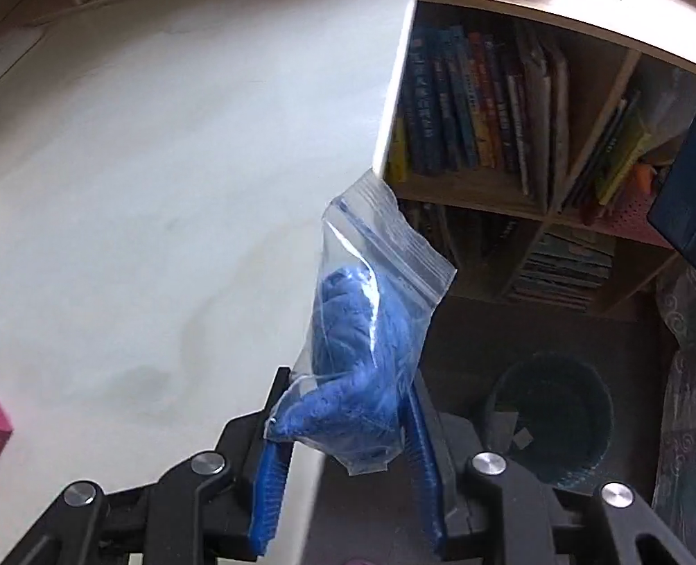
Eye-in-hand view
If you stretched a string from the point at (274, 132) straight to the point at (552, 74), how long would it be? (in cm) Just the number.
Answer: 36.4
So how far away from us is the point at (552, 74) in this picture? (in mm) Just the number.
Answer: 418
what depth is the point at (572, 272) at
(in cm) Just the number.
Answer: 81.9
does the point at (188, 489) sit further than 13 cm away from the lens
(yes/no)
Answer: No
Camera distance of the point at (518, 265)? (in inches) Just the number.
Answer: 32.3
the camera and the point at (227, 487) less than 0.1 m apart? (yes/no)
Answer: Yes
